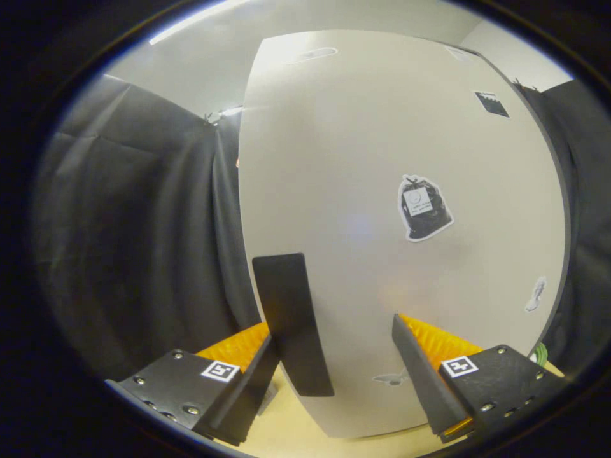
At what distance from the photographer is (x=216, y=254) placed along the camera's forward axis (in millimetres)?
713

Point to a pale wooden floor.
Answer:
(292,427)

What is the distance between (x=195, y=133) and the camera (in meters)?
0.712

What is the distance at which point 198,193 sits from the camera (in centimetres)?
70.1

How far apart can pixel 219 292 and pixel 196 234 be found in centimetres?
24.7

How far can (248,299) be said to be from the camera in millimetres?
695

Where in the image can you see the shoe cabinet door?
(375, 159)

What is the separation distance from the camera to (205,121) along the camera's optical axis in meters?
0.765

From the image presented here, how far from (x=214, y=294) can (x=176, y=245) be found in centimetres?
23.3

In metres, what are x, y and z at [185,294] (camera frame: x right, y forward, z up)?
(-0.403, 0.569, -0.234)

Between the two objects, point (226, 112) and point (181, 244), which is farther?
point (226, 112)

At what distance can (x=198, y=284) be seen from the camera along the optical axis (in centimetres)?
62.2

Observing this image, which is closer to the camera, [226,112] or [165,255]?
[165,255]

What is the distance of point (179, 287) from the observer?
0.560m

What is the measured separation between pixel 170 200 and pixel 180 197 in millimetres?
45

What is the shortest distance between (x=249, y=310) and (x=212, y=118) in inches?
38.61

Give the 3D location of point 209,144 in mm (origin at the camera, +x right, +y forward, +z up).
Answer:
(-434, 774, 420)

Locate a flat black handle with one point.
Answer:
(291, 319)

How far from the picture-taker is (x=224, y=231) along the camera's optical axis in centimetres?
71.9
